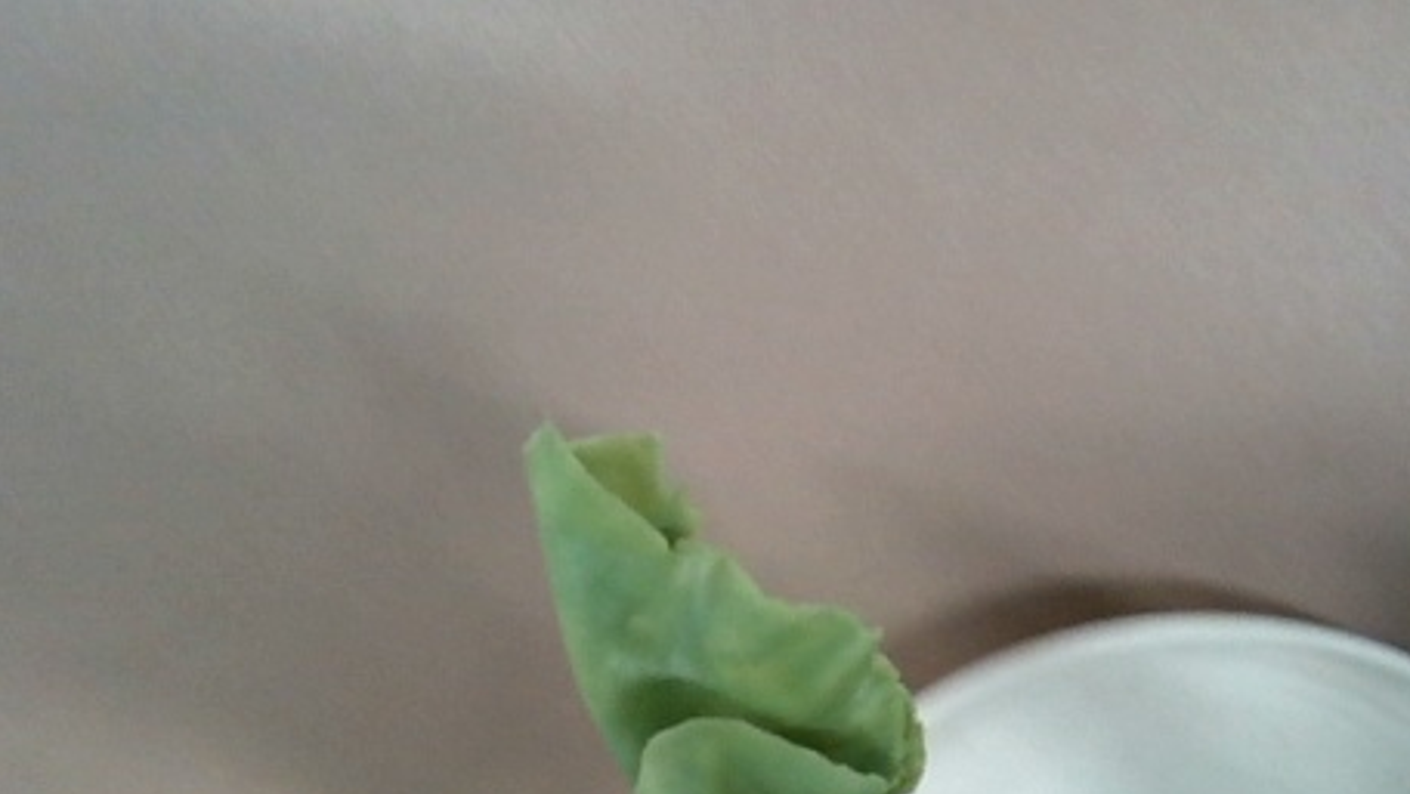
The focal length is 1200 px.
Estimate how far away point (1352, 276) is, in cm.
23.9
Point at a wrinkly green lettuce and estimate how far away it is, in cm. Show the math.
Pixel: (759, 718)
Endpoints: (606, 740), (828, 605)
Apparent span = sqrt((828 - 606)**2 + (740 - 605)**2) = 260 px
Physical span ~ 3.3 cm
Depth = focal length * physical span / apparent span = 1200 * 3.3 / 260 = 15.2 cm
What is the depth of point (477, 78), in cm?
23.4
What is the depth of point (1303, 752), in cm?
25.8
